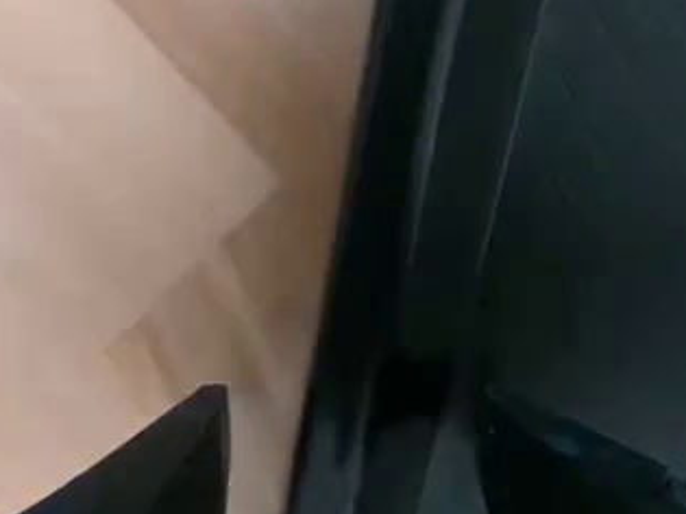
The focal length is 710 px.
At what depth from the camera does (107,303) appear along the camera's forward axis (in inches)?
4.18

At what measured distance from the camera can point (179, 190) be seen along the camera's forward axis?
0.102 meters

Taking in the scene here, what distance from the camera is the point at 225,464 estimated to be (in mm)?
91

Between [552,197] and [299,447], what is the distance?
0.176 feet

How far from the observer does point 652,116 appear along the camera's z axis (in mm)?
96

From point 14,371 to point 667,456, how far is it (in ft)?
0.333

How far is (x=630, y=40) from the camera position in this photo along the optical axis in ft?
0.306

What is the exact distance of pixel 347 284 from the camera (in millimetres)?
103

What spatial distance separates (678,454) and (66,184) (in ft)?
0.324

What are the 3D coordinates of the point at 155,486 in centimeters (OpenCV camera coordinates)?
(-1.9, 2.3, 6.8)

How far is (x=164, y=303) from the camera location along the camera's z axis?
10.6cm

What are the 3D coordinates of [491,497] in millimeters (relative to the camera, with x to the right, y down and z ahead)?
(21, 34, 100)

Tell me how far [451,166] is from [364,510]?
5.6cm

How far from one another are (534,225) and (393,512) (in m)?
0.051

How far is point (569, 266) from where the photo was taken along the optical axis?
0.101 metres

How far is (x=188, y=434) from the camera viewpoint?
0.082 m

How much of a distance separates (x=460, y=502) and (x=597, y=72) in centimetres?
6.6

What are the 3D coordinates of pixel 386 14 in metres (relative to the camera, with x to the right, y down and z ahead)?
(0.005, -0.031, 0.094)
